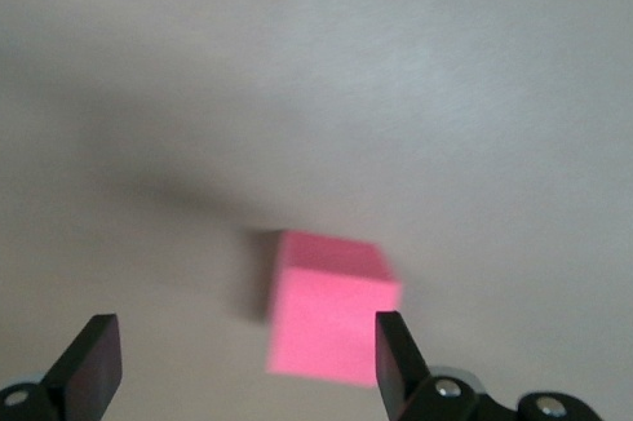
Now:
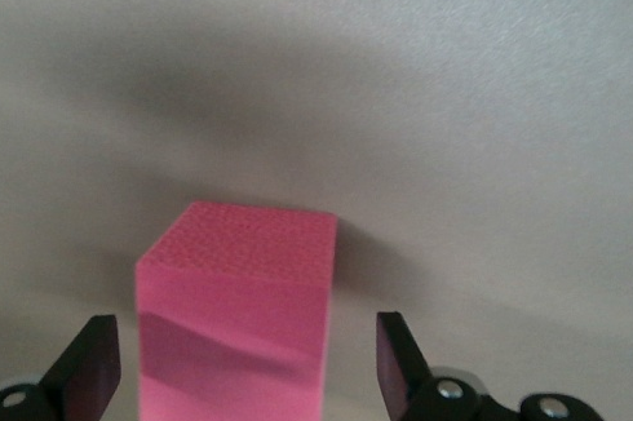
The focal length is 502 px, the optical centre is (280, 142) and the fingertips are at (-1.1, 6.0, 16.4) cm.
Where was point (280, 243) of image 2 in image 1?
[346, 259]
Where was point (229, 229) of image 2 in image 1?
[309, 247]
